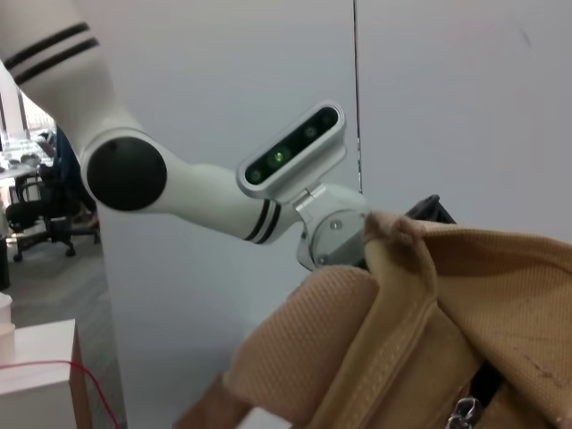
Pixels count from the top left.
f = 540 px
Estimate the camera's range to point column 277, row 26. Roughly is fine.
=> 0.76 meters
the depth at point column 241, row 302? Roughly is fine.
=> 0.85 meters
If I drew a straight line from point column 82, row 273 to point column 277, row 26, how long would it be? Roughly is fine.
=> 3.02 meters
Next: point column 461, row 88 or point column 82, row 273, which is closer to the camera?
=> point column 461, row 88
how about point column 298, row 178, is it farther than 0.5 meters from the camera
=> no
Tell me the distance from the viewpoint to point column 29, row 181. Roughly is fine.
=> 4.07 meters
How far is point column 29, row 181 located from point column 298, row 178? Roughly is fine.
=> 4.16 meters
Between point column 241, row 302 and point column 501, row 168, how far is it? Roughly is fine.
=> 0.44 meters
